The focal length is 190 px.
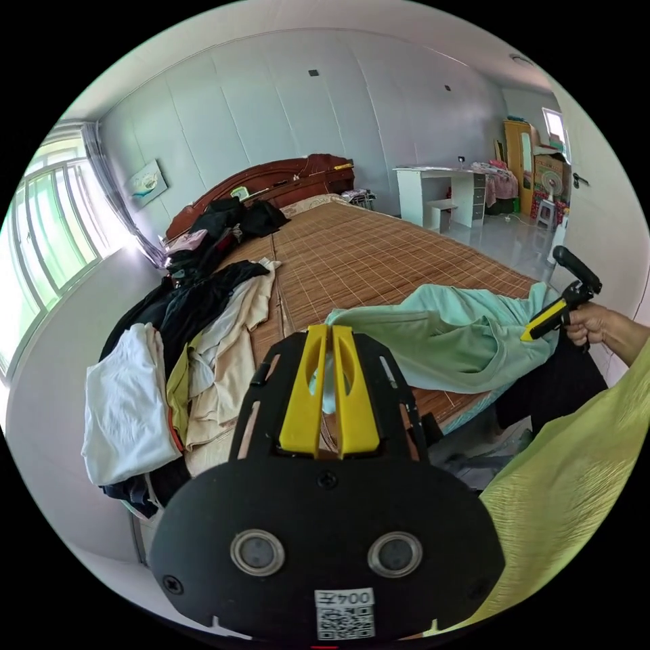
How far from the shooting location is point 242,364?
0.441 meters

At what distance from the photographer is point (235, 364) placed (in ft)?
1.453

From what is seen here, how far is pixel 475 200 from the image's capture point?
5.112ft

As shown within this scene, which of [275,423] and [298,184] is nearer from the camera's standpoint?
[275,423]

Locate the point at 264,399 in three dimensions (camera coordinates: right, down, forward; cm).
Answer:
(-2.6, 2.8, 7.4)

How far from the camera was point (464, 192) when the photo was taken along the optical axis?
158.5 cm

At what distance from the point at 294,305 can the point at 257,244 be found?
901 millimetres

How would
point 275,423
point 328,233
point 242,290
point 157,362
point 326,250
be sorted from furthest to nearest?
point 328,233 > point 326,250 > point 242,290 > point 157,362 > point 275,423

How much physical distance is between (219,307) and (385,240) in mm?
694

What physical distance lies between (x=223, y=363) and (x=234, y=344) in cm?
6.9

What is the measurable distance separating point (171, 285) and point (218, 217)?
822 millimetres

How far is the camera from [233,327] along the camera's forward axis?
529 mm

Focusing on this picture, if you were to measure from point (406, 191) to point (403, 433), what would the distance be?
7.340ft

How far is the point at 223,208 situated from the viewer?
1251mm

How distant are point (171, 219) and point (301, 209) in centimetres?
152.1

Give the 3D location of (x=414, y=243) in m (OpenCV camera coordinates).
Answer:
(0.348, -0.352, 0.672)

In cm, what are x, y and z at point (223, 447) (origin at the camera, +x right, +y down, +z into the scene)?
(-18.9, 20.9, 27.8)

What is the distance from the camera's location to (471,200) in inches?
61.71

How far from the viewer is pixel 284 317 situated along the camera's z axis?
544mm

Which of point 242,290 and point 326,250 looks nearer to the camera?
point 242,290

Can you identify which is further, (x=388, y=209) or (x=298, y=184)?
(x=388, y=209)

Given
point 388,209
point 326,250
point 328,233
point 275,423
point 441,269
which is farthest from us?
point 388,209

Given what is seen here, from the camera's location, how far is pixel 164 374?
0.374 m
